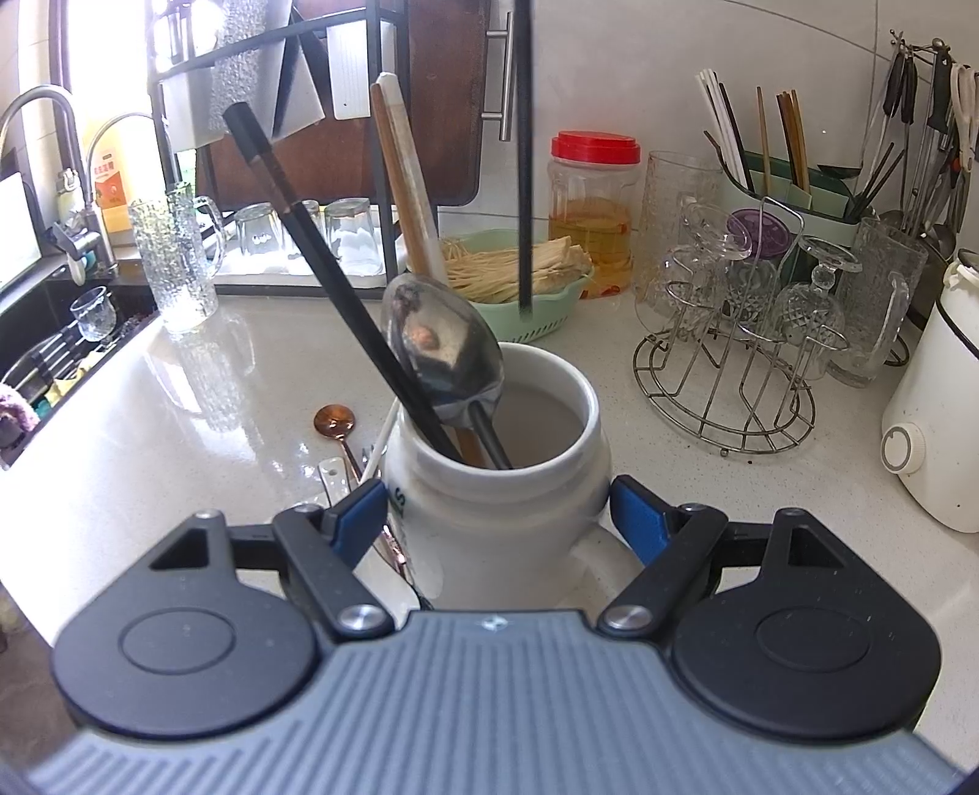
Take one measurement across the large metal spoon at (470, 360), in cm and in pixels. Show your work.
Physical size ≈ 2.8 cm
Opposite edges: (425, 393), (496, 342)
Size in the image = √((496 - 425)² + (393 - 342)²) = 87 px
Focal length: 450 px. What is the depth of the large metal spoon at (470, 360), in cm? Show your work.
Depth = focal length × physical size / size in the image = 450 × 2.8 / 87 = 14.5 cm
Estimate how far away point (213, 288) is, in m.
0.456
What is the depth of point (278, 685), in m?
0.040
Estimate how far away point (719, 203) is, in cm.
38.2
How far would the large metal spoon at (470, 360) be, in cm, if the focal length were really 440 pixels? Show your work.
Depth = focal length × physical size / size in the image = 440 × 2.8 / 87 = 14.2 cm
